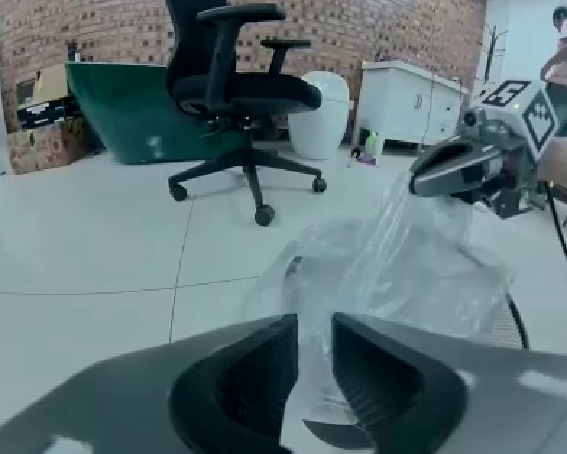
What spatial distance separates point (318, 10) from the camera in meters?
1.331

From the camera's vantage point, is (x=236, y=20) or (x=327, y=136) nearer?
(x=236, y=20)

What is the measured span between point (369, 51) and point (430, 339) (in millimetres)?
2401

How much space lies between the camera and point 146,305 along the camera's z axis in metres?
0.451

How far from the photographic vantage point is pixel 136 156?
3.896 feet

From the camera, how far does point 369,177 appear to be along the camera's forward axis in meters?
1.221

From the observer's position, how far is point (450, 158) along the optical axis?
0.700 ft

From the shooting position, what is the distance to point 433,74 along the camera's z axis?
135.1cm

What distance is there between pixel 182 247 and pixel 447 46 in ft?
10.607

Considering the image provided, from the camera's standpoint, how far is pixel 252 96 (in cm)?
57.9

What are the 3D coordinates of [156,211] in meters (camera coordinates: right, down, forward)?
(-0.476, -0.052, 0.781)

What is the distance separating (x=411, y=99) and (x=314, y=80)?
870 millimetres

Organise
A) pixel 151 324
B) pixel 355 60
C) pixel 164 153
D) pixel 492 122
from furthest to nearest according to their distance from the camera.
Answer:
pixel 355 60, pixel 164 153, pixel 151 324, pixel 492 122

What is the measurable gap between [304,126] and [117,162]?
1.248m

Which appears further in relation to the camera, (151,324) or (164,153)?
(164,153)

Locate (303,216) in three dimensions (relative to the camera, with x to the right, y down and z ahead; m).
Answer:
(0.071, -0.040, 0.803)

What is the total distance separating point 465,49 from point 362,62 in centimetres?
166.4

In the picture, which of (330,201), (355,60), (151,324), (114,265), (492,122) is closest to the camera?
(492,122)

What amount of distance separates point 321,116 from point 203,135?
0.725m

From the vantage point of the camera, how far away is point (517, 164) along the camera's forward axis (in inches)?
5.87

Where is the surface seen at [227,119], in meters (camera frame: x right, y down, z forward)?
(-0.230, -0.424, 0.812)

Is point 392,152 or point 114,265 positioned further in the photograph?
point 392,152

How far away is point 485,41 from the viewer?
1.548m
